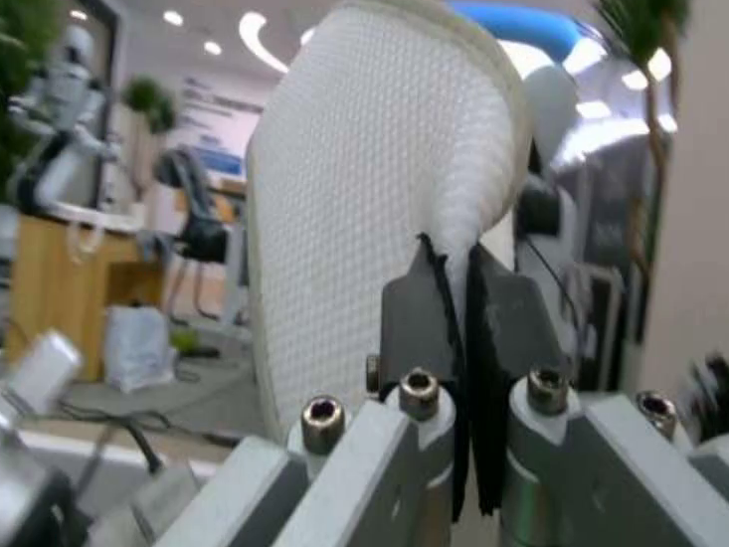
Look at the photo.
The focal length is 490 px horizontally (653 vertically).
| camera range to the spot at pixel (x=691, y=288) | 1578 mm. |
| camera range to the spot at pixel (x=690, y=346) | 1562 mm. |
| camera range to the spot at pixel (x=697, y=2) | 1580 mm. |
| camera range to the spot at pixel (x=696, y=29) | 1608 mm. |
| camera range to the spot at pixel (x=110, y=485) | 579 mm. |
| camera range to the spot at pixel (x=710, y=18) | 1554 mm. |
